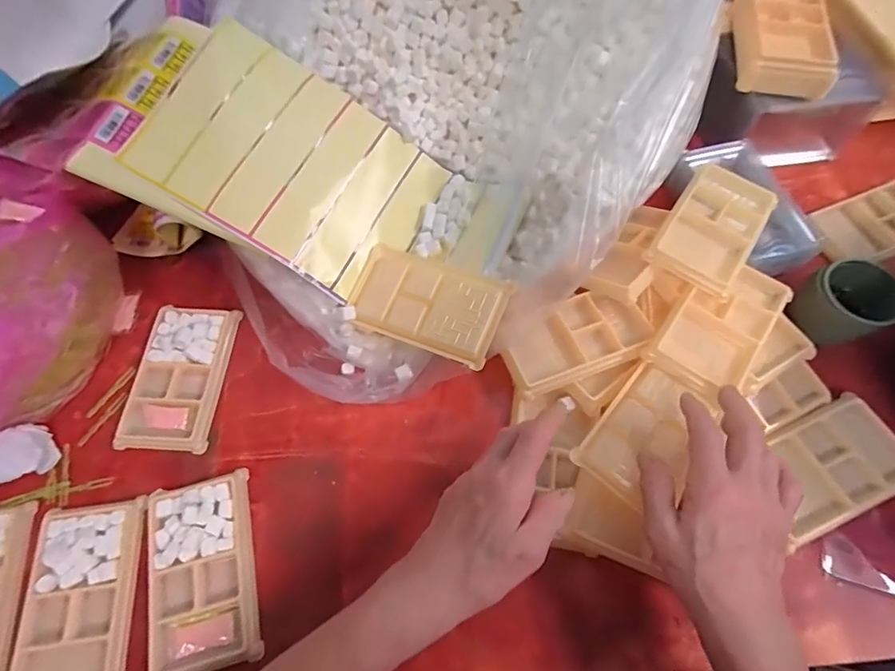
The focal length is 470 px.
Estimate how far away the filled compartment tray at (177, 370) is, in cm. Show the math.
Edges: (194, 308), (156, 449)
Physical span ≈ 13.6 cm
Apparent span = √((194 − 156)² + (449 − 308)²) = 146 px
Distance = focal length × physical span / apparent span = 470 × 13.6 / 146 = 43.8 cm
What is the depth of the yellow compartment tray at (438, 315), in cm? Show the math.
Edges: (358, 279), (496, 330)
Physical span ≈ 12.9 cm
Apparent span = √((496 − 358)² + (330 − 279)²) = 147 px
Distance = focal length × physical span / apparent span = 470 × 12.9 / 147 = 41.2 cm
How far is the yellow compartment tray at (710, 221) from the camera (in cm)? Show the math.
Edges: (740, 176), (686, 279)
Physical span ≈ 10.9 cm
Apparent span = √((740 − 686)² + (279 − 176)²) = 116 px
Distance = focal length × physical span / apparent span = 470 × 10.9 / 116 = 44.2 cm
